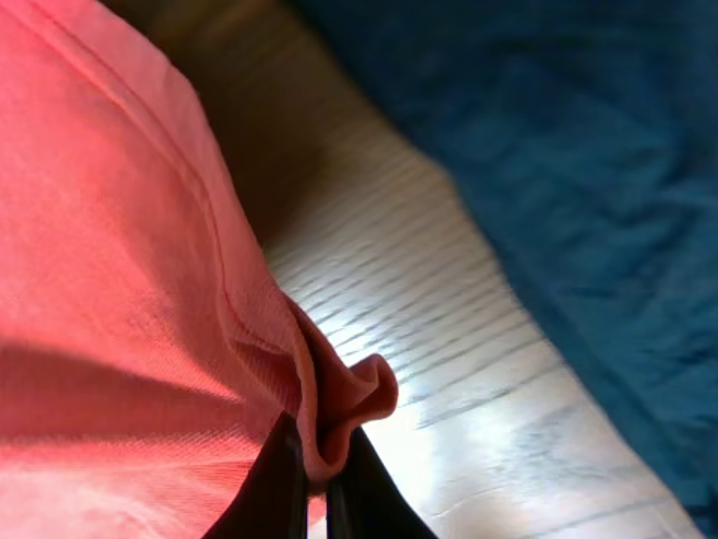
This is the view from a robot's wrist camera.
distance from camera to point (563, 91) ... 14.8cm.
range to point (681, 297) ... 16.0cm.
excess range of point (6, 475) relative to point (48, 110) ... 3.1cm.
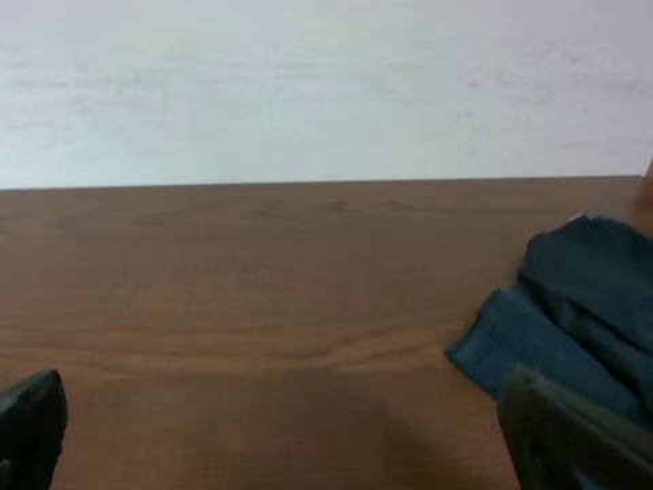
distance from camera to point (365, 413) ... 29.3cm.
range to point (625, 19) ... 55.5cm.
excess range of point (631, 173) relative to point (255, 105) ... 12.0cm.
